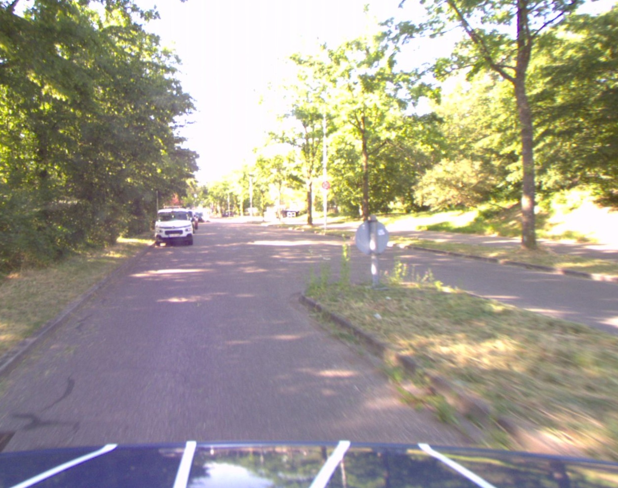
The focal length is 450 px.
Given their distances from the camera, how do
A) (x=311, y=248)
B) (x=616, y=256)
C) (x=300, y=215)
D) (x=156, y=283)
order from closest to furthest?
(x=156, y=283)
(x=616, y=256)
(x=311, y=248)
(x=300, y=215)

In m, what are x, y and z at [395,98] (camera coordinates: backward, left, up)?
(-25.30, -4.04, 7.68)

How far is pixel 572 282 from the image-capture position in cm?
1221

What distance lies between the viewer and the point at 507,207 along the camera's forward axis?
29063 millimetres

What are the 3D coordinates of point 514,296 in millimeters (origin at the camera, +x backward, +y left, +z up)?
(-9822, -3552, -932)

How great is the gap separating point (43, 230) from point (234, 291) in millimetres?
5362

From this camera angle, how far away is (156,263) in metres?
14.2

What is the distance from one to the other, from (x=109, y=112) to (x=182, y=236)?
7558mm

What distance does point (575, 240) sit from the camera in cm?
2085

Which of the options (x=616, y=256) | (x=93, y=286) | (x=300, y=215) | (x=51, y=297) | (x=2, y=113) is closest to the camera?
(x=51, y=297)

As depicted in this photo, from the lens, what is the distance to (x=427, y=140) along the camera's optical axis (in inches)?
1044

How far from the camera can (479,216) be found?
2929 cm

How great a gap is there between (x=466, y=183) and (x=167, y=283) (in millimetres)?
24778

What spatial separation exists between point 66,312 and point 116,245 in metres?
12.3

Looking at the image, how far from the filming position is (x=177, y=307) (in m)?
7.73

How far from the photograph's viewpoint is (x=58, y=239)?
10869 mm

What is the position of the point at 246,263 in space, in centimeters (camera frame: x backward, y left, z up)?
(-1382, 208, -59)

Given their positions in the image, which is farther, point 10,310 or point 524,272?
point 524,272

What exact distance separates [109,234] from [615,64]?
17048mm

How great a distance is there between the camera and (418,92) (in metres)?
16.6

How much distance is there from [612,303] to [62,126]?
13.5 meters

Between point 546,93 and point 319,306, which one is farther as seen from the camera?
point 546,93

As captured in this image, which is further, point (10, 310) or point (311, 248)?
point (311, 248)
